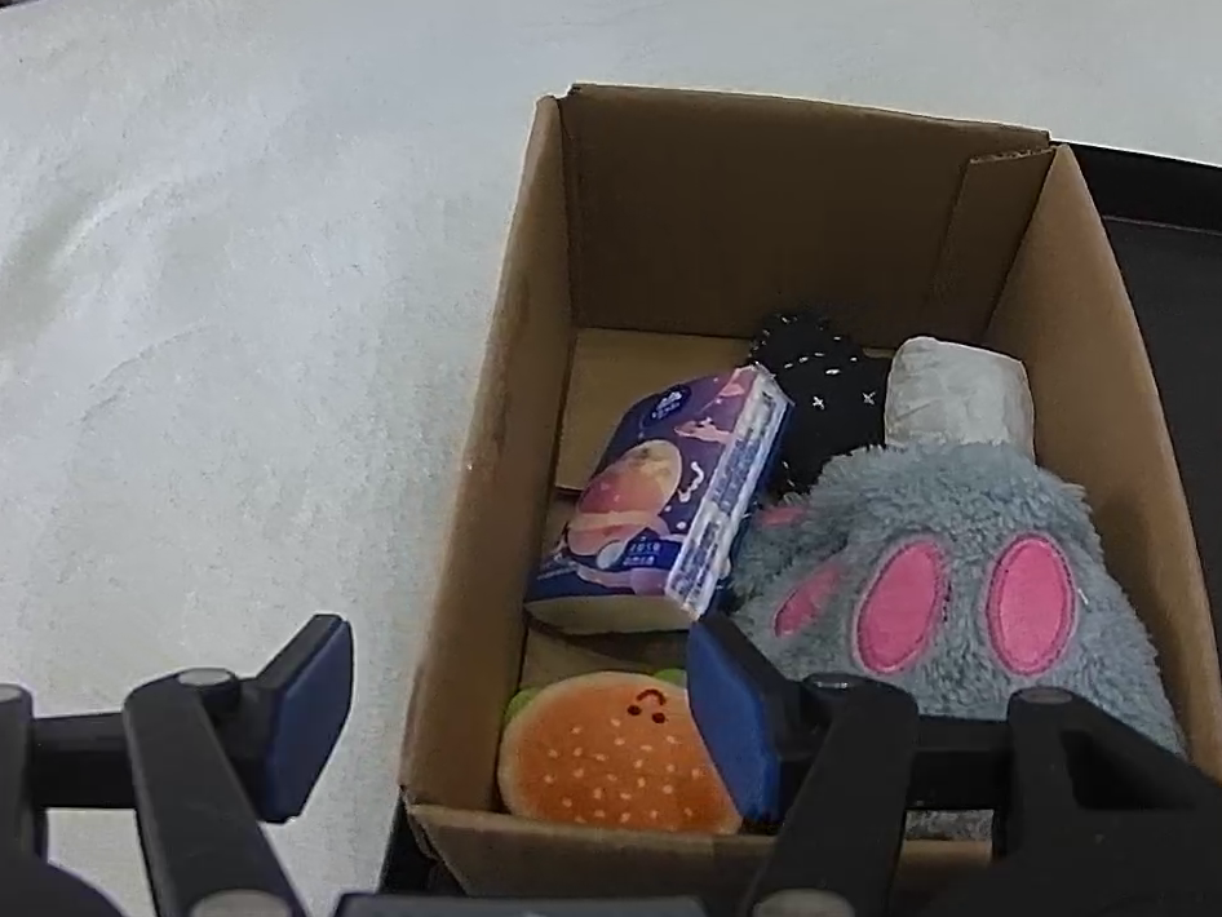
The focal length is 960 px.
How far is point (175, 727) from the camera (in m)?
0.087
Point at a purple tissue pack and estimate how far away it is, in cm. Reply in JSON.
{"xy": [646, 545], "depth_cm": 22.1}
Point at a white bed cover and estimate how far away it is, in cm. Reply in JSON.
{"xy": [57, 346], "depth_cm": 38.1}
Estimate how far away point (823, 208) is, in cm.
27.4
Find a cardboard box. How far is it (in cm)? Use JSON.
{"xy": [674, 218], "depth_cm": 28.8}
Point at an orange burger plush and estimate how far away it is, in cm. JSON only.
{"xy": [602, 749], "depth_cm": 20.6}
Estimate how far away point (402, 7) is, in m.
0.526
